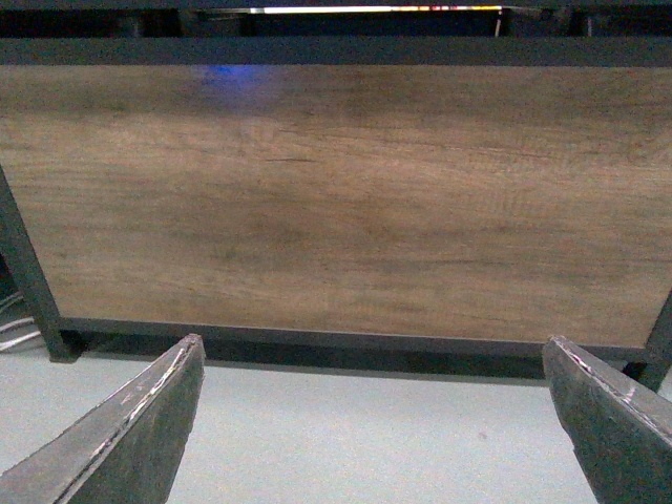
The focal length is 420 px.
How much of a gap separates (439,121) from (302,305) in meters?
0.334

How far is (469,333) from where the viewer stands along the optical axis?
65.8 cm

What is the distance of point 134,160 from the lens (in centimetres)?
54.3

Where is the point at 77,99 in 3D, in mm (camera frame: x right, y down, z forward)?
(-318, -194, 507)

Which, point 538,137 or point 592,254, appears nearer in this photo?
point 538,137

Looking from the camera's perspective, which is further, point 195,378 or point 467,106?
point 467,106

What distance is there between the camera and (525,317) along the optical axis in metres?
0.630

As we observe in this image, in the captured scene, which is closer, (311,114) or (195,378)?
(195,378)

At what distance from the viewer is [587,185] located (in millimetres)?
516

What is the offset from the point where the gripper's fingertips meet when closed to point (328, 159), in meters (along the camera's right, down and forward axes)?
(-0.019, -0.145, 0.424)

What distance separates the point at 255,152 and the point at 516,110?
0.314m

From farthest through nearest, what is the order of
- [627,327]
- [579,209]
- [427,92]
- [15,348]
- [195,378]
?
1. [15,348]
2. [627,327]
3. [579,209]
4. [427,92]
5. [195,378]

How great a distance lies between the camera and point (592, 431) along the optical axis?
0.274ft

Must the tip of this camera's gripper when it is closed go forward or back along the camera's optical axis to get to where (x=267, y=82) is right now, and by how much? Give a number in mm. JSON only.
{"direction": "forward", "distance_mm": 382}

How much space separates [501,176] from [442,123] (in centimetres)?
10.3

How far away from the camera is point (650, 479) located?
71 millimetres

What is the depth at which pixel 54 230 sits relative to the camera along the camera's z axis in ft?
2.001

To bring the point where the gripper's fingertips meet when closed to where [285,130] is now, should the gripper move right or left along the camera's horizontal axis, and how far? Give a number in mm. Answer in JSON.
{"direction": "left", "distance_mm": 71}

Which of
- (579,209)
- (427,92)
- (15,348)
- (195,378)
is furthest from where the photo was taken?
(15,348)

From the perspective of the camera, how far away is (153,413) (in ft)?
0.254

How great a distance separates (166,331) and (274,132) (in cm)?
39.4

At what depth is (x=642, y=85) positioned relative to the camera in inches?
17.85

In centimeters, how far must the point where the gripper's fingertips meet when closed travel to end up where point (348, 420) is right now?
59.3

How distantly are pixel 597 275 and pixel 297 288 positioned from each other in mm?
429

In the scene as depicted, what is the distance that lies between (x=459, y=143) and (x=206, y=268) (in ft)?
1.300

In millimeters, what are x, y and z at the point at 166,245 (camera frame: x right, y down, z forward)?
(-249, -18, 610)

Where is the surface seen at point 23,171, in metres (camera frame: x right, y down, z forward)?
(-0.426, -0.116, 0.563)
